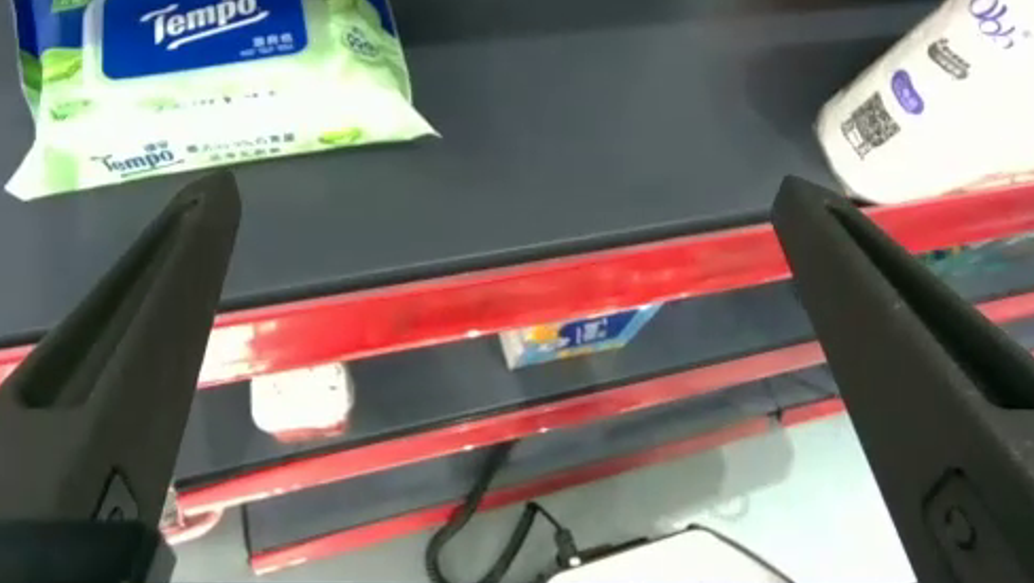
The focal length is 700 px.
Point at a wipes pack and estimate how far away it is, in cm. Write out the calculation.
Location: (221, 66)
Edge pixels: (24, 91), (394, 33)
Apparent size = sqrt((394 - 24)^2 + (91 - 33)^2) = 375 px
Physical size: about 17.8 cm
Distance from the camera = focal length * physical size / apparent size = 700 * 17.8 / 375 = 33.2 cm
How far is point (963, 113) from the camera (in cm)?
31.1
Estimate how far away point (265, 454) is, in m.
0.667
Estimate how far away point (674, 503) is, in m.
1.258
